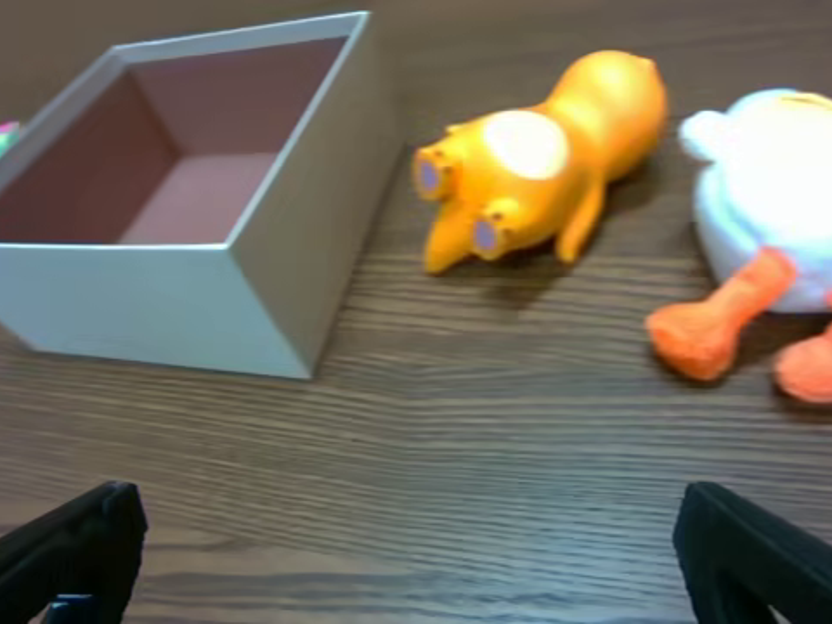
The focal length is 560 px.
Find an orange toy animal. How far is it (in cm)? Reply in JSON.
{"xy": [517, 172], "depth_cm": 24.5}
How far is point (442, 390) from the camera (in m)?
0.255
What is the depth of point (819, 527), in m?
0.187
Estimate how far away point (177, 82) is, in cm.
39.0
